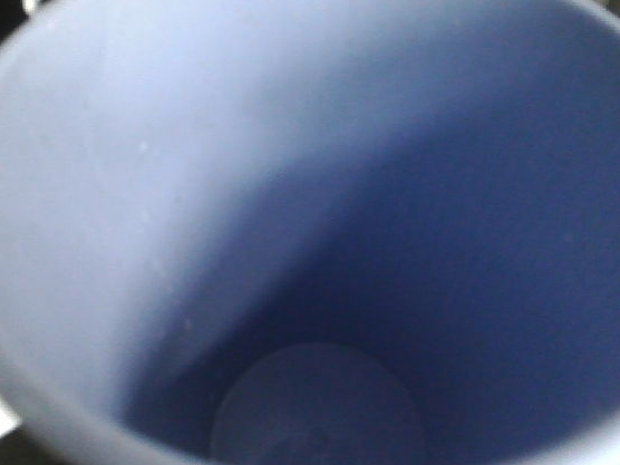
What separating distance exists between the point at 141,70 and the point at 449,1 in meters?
0.049

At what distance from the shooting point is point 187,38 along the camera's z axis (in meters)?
0.084

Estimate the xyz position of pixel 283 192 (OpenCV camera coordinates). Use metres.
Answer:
(-0.006, -0.009, 0.118)

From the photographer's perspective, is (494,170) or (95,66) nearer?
(95,66)

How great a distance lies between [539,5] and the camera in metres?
0.081

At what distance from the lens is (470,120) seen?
97 millimetres

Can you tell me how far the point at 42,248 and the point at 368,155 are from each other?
0.216 ft

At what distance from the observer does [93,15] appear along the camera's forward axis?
7.3 centimetres

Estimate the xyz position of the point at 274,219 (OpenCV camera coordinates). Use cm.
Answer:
(-0.8, -0.3, 12.1)

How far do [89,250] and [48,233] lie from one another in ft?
0.036

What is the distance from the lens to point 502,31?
3.35 inches

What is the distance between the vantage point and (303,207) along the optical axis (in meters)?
0.122

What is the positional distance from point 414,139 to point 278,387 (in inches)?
3.01

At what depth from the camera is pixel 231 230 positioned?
0.116m

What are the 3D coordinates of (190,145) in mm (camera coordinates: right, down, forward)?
(-21, -15, 97)

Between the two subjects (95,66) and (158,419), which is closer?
(95,66)

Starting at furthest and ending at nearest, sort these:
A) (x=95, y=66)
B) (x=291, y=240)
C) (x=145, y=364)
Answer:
(x=291, y=240) > (x=145, y=364) > (x=95, y=66)

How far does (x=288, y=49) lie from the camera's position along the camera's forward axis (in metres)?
0.094

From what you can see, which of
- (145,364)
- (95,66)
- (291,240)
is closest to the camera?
(95,66)

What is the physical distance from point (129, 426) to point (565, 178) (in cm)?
7.7

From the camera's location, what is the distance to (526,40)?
0.084 metres
